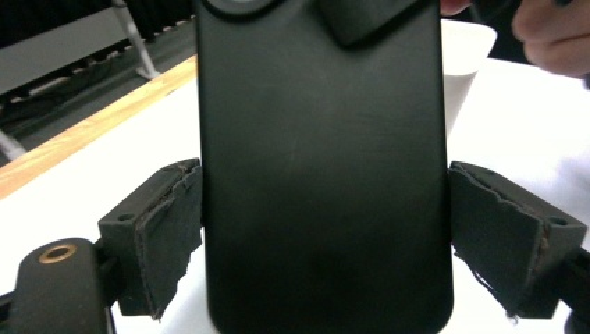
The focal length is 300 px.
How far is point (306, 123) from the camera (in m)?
0.09
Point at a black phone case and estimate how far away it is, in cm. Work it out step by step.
Position in the image: (326, 189)
Endpoints: (203, 170), (446, 161)
Apparent size = sqrt((446 - 203)^2 + (170 - 161)^2) = 243 px
Actual size ≈ 7.4 cm
Depth = focal length * actual size / apparent size = 300 * 7.4 / 243 = 9.1 cm
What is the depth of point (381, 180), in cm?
8.9
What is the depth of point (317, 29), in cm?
8.6
